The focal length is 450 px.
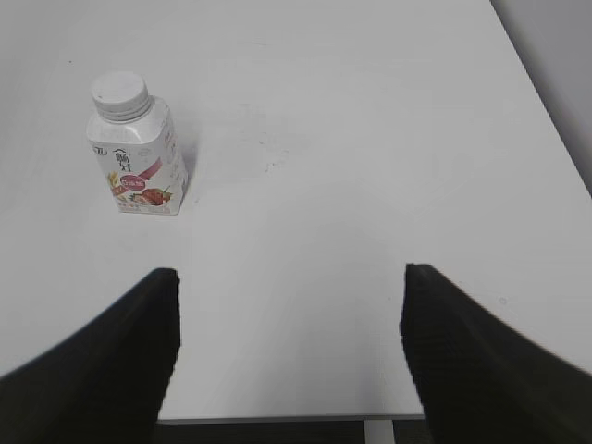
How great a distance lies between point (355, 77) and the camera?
54.2cm

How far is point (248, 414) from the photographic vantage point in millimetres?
318

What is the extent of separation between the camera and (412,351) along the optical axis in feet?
0.376

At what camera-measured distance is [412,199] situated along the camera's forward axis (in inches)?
17.10

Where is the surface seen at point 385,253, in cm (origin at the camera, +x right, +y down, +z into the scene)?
(7.6, 4.3, 39.7)

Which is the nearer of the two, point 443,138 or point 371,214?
point 371,214

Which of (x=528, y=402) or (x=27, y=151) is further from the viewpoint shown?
(x=27, y=151)

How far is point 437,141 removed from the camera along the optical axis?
48.1 centimetres

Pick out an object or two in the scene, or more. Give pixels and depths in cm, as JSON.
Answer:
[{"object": "bottle", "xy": [140, 166], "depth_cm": 36.3}]

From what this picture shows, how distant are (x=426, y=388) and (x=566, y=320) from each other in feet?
1.053

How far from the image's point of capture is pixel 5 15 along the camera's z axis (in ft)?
1.981

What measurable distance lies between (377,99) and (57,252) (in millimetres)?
361

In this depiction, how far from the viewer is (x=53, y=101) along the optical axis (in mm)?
506

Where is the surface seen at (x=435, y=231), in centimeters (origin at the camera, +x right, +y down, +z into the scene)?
(12.4, 2.4, 41.3)

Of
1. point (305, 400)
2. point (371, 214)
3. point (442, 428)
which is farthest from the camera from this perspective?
point (371, 214)

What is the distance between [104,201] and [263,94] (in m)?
0.209

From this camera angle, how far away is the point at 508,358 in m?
0.076

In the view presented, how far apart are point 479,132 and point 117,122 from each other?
362 mm
